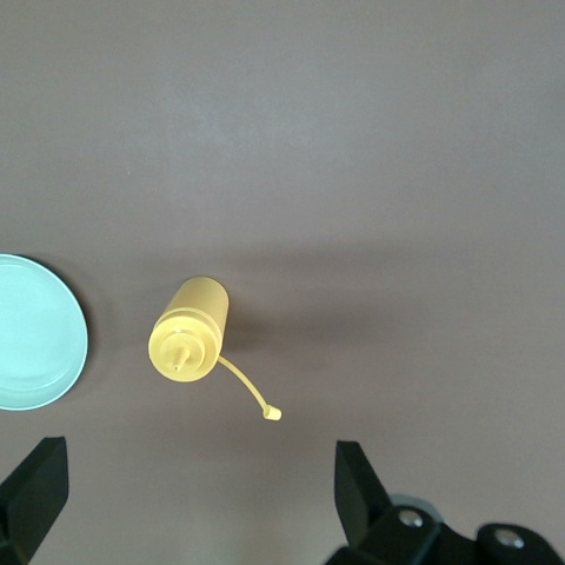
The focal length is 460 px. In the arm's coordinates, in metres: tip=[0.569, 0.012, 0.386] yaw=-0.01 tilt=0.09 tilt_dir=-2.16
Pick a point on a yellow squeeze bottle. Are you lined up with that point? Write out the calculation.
Yellow squeeze bottle: at (190, 330)
Where the gripper would land: (239, 273)
Error right in the picture ≈ -0.037 m
Error up in the picture ≈ -0.021 m
Picture right, in the arm's axes = (cos(yaw), sin(yaw)) = (cos(-0.01), sin(-0.01)) = (1.000, -0.010)
Picture up, in the arm's axes = (-sin(yaw), cos(yaw)) = (0.010, 1.000)
Move = error right × picture right + error up × picture up = -0.037 × (1.000, -0.010) + (-0.021) × (0.010, 1.000) = (-0.037, -0.021) m
Target = tip + move = (0.569, 0.012) + (-0.037, -0.021) = (0.532, -0.009) m
Distance to move = √((-0.037)² + (-0.021)²) = 0.043 m
Lined up (within 0.02 m)? 0.043 ≥ 0.02, so no
